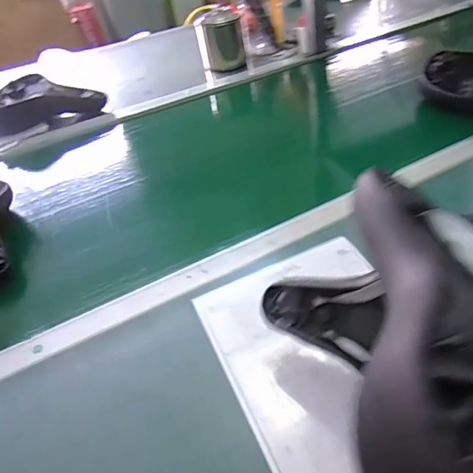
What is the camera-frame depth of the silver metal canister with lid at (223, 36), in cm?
110.0
